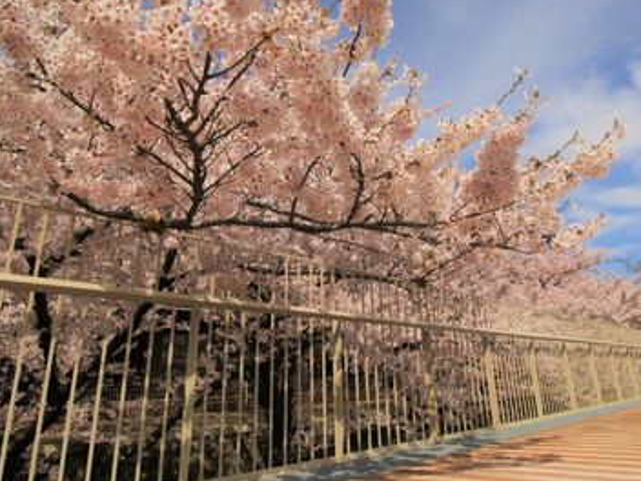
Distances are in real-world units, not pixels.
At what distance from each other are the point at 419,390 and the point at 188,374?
5074 millimetres

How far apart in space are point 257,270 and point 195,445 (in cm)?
631

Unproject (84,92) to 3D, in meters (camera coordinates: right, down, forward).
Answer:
(-2.18, -1.38, 4.95)

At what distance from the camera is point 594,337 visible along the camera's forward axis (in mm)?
12970

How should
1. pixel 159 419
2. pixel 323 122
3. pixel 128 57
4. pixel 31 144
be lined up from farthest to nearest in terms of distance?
pixel 159 419
pixel 31 144
pixel 323 122
pixel 128 57

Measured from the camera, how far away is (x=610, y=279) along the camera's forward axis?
113 feet

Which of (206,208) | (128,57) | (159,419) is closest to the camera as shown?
(128,57)

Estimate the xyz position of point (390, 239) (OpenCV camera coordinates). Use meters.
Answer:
(1.30, -0.04, 10.01)

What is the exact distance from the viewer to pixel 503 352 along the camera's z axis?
27.4ft

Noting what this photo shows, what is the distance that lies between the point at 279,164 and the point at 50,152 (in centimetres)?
245

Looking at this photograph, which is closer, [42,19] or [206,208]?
[42,19]

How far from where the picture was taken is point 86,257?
6.24 m

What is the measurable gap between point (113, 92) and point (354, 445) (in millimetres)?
7623

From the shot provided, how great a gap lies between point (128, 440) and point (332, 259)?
4554 millimetres

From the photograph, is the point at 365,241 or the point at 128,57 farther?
the point at 365,241

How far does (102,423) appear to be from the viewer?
9.23 meters

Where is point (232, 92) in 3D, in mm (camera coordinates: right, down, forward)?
(-731, -1239, 4423)

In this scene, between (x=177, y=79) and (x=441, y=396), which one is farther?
(x=441, y=396)

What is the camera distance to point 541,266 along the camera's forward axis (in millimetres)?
23147

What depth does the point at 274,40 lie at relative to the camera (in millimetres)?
3839

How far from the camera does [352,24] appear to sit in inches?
192

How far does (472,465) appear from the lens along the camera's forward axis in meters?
5.09

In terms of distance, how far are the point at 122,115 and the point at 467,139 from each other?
387 centimetres
